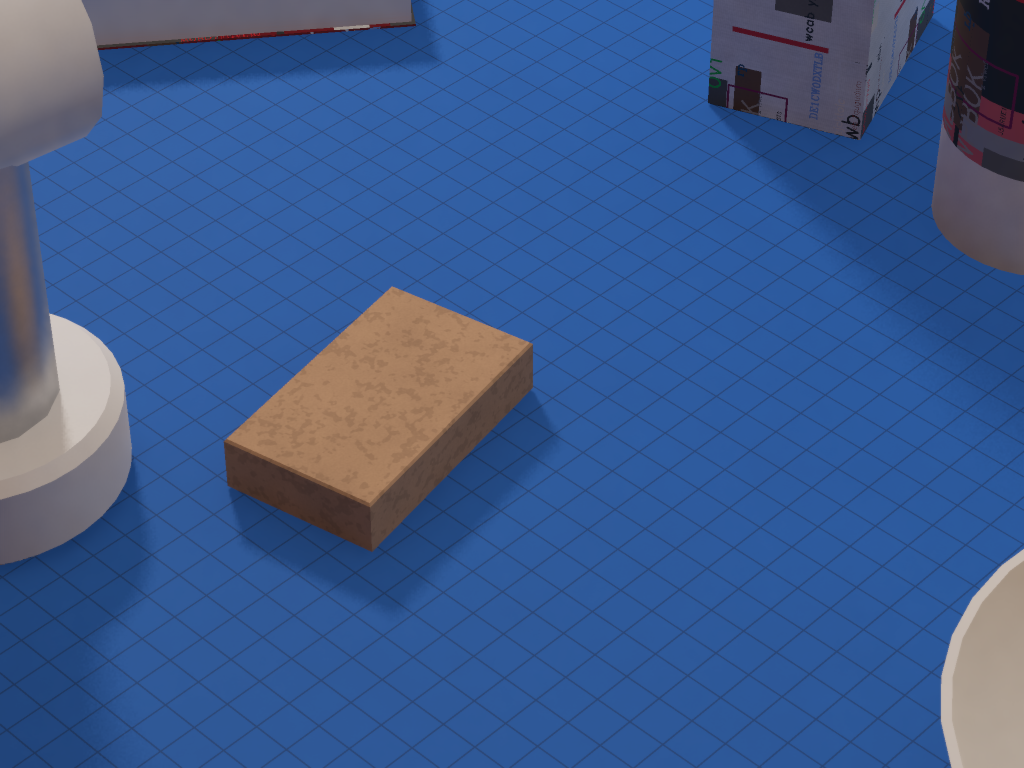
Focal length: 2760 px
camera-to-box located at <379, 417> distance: 0.891 meters
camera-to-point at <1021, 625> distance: 0.790 meters
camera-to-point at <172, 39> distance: 1.094 meters
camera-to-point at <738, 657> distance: 0.838 meters
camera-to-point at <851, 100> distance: 1.034 meters
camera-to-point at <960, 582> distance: 0.863 meters
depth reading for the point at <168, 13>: 1.086 meters
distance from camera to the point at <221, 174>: 1.027 meters
